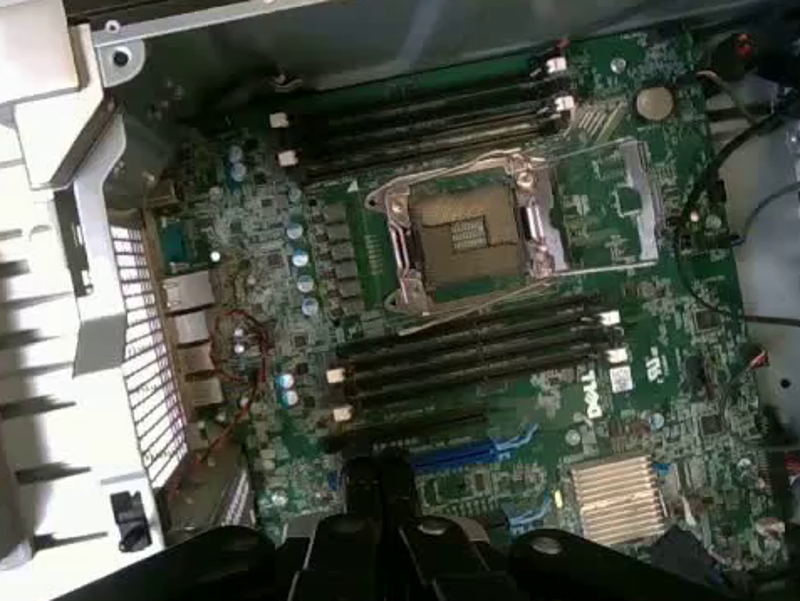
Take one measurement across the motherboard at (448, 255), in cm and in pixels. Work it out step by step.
Physical size ≈ 25.5 cm
Edge pixels: (416, 75), (500, 536)
Size in the image = sqrt((500 - 416)^2 + (536 - 75)^2) = 469 px
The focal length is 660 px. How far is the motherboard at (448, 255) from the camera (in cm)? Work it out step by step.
Distance from the camera = focal length * physical size / size in the image = 660 * 25.5 / 469 = 35.9 cm
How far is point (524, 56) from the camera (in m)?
0.351
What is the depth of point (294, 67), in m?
0.313
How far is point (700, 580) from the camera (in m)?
0.310
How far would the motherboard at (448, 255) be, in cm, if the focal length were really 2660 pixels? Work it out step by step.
Distance from the camera = focal length * physical size / size in the image = 2660 * 25.5 / 469 = 144.6 cm
